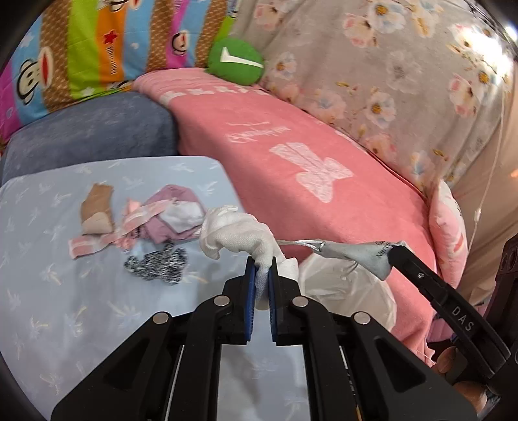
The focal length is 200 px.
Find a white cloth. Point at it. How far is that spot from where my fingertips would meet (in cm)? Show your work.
Where the fingertips would meet: at (263, 263), depth ≈ 13.1 cm
White cloth: at (180, 215), depth ≈ 28.4 cm
Ahead = object depth − fingertip depth = 28.4 − 13.1 = 15.3 cm
Right of the fingertips ≈ -12.5 cm
Down from the fingertips ≈ -2.9 cm
Total distance = √(ahead² + right² + down²) = √(15.3² + (-12.5)² + (-2.9)²) = 20.0 cm
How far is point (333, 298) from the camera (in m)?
0.483
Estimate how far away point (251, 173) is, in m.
0.488
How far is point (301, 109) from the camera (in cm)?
101.8
